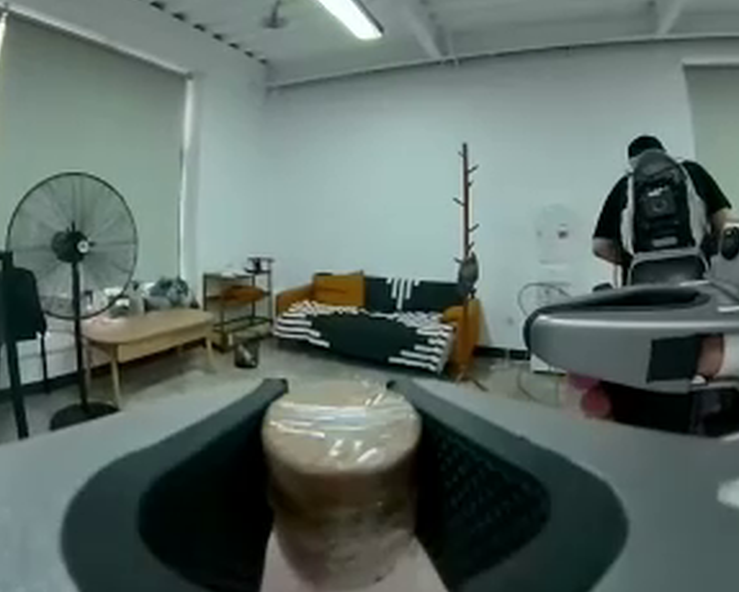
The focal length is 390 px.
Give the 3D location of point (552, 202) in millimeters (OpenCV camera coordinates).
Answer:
(1516, -717, 3008)

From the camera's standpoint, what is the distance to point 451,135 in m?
3.239

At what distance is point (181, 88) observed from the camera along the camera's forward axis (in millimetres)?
2980

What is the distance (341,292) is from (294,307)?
48.9 cm

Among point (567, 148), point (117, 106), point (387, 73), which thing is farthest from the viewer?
point (387, 73)

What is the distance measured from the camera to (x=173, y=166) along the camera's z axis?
309.1 cm

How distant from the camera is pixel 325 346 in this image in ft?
11.025

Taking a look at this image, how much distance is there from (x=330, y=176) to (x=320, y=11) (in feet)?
5.283

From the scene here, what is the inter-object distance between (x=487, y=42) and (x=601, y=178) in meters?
1.512

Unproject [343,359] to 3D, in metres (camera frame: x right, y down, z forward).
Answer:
(-0.221, 0.557, 3.472)

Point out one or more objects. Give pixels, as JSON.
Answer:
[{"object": "container", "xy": [343, 503]}]

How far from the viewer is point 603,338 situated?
0.525 feet

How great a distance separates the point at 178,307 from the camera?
311.9 centimetres

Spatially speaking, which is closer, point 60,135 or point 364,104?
point 60,135

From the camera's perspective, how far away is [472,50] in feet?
9.567

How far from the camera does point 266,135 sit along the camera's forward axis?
3.907 meters

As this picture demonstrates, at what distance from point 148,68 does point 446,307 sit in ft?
11.142

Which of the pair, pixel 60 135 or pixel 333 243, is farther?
pixel 333 243
